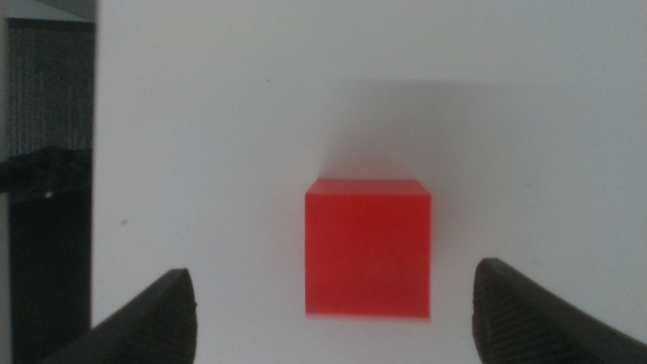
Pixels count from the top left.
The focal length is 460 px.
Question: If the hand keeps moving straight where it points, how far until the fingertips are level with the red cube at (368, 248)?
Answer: 5.0 cm in the pointing direction.

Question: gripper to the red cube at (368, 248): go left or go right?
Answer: Should be right.

